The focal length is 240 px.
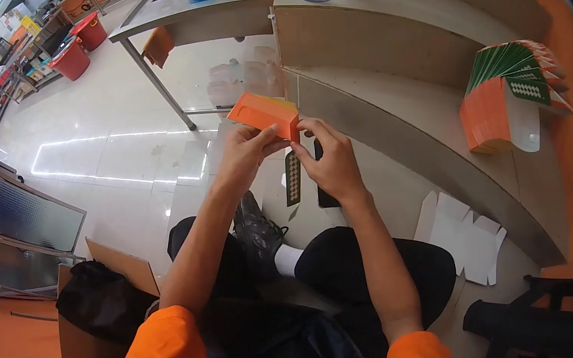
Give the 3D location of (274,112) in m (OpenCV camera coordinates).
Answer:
(-0.016, -0.099, 0.341)

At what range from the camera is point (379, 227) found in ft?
1.005

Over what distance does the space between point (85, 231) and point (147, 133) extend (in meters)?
0.817

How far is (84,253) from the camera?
1.081 metres

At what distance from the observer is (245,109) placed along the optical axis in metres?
0.336

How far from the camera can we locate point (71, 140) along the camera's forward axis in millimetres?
1445

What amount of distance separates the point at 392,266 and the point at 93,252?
794 millimetres

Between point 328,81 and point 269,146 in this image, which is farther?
point 328,81

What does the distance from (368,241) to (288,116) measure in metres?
0.216

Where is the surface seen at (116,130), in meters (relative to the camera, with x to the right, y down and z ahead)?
(-1.311, -0.386, 1.444)

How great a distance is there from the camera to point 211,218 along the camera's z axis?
0.306 metres

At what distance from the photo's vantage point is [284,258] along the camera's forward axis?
52.5 cm

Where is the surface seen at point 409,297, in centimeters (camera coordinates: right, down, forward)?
(18.2, 16.8, 27.5)

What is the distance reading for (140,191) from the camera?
1.250 metres

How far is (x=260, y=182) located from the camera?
27.08 inches

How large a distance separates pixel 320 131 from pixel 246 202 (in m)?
0.346

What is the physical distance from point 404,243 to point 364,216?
26.0 cm

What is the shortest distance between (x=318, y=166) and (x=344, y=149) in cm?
4.3

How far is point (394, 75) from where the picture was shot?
448mm
